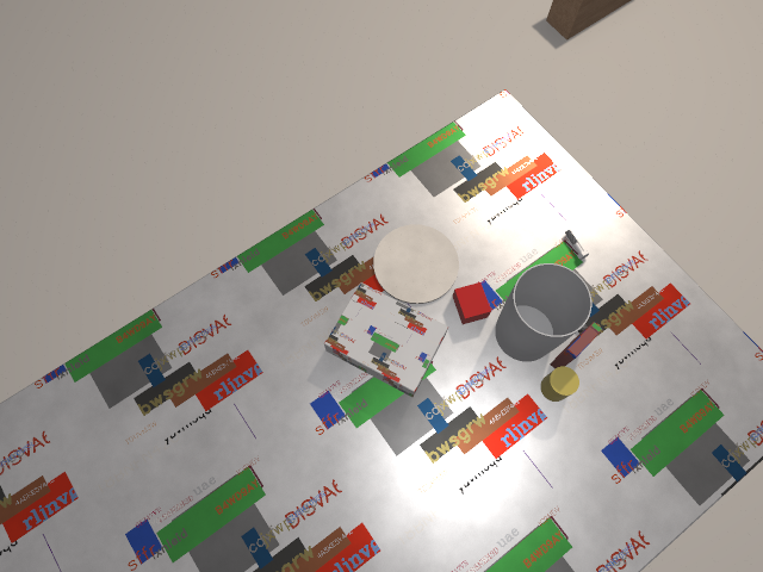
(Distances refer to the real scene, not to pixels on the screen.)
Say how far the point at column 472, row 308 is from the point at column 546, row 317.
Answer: roughly 9.3cm
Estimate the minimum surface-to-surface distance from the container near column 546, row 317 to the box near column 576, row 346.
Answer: roughly 0.7cm
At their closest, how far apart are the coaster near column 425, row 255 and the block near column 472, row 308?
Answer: roughly 0.8cm
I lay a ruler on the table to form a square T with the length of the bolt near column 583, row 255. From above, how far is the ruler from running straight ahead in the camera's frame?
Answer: roughly 64°
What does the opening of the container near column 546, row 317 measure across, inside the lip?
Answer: roughly 7.5cm
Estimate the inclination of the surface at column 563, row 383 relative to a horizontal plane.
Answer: roughly 0°
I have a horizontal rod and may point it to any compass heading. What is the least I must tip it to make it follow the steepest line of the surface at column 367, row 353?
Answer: roughly 0°
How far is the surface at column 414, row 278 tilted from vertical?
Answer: roughly 90°
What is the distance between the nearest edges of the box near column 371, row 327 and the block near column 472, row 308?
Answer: roughly 2.4cm
